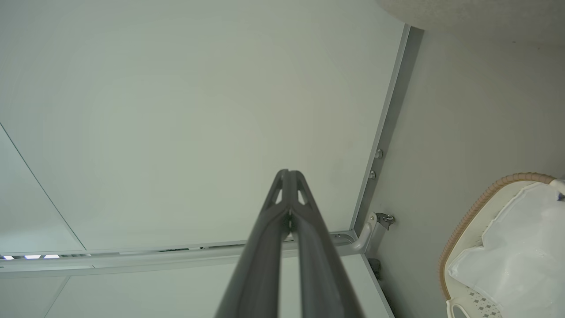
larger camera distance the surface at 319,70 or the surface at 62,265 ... surface at 62,265
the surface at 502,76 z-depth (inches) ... 15.5
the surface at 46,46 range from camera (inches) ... 19.2
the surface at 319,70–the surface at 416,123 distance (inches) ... 13.0
